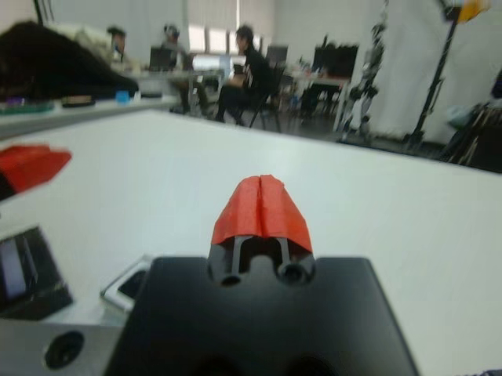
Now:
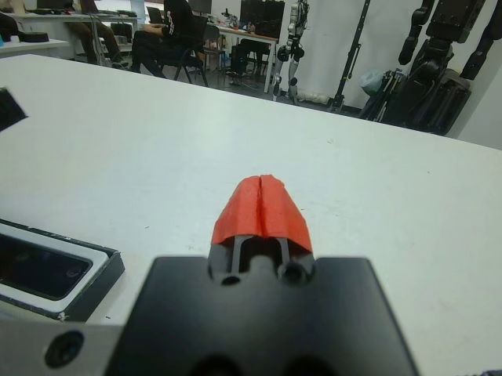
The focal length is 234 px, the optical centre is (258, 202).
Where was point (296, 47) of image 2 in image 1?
[370, 86]
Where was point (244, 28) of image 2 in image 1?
[316, 72]
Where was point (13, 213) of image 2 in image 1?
[151, 252]
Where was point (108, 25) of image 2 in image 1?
[201, 79]
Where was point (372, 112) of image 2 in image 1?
[460, 149]
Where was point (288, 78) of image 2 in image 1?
[360, 116]
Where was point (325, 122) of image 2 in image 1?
[411, 171]
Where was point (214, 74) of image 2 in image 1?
[286, 115]
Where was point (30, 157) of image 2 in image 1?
[159, 203]
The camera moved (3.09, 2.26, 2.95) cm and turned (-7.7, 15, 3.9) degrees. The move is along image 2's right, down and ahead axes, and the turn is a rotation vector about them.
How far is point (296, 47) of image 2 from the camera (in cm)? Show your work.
Match in image 1: (370, 86)
Lens distortion: small
Corrected for the turn = (370, 86) rotated by (7.7, -15, -3.9) degrees = (298, 50)
Disparity in y = 50 − 47 = 3 px, too small to triangulate
Depth ≈ 257.4 cm
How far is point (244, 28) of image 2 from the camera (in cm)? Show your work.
Match in image 1: (316, 72)
Lens distortion: small
Corrected for the turn = (316, 72) rotated by (7.7, -15, -3.9) degrees = (245, 30)
Disparity in y = 30 − 28 = 2 px, too small to triangulate
Depth ≈ 338.9 cm
